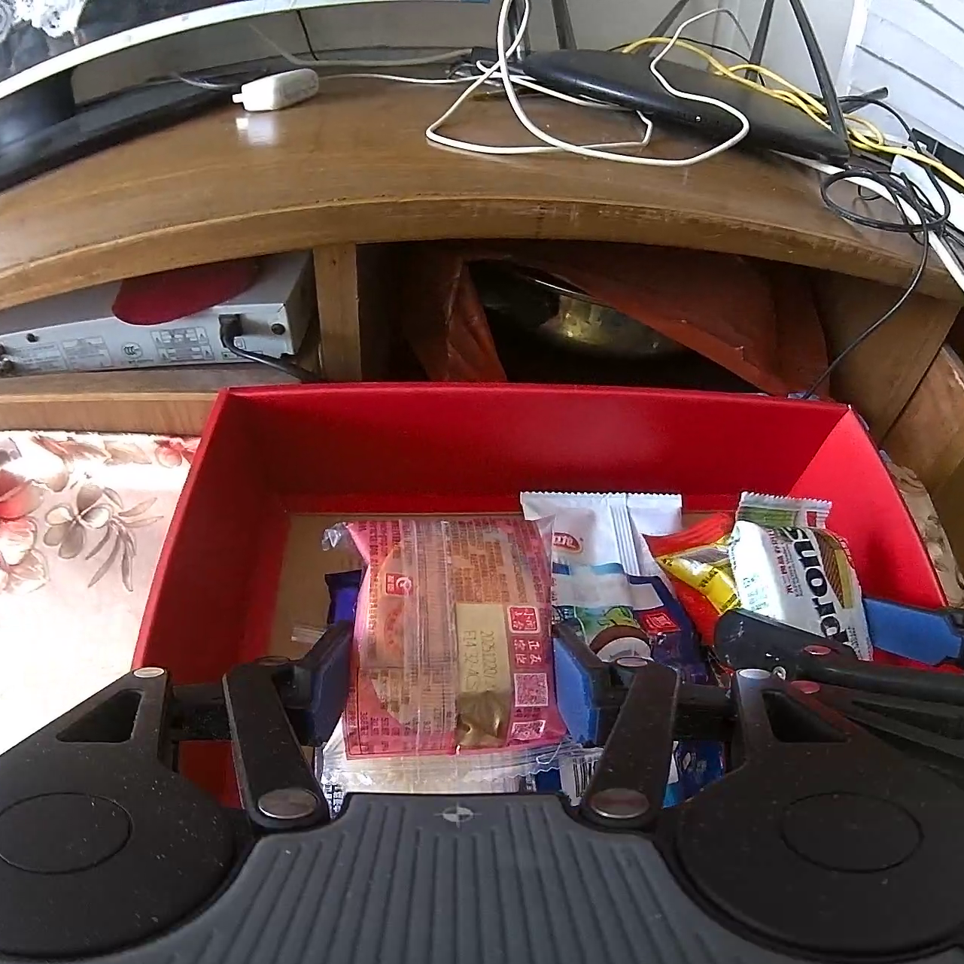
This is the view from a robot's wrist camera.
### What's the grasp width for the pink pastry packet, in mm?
49

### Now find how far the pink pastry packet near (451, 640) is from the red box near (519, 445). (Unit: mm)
114

